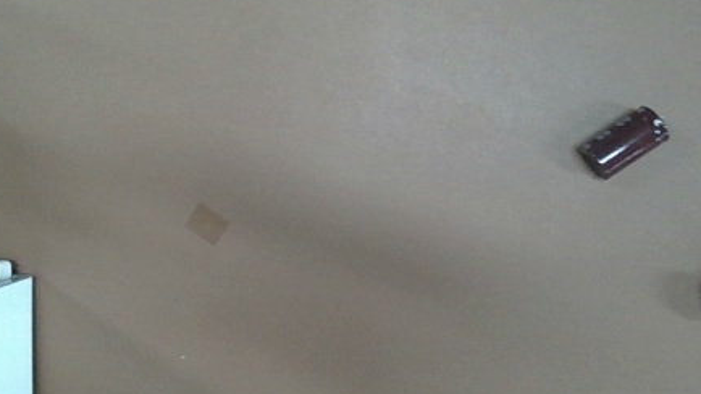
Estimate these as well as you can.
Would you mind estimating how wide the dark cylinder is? ~3.1 cm
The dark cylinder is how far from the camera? ~43.3 cm
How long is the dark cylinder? ~5.7 cm
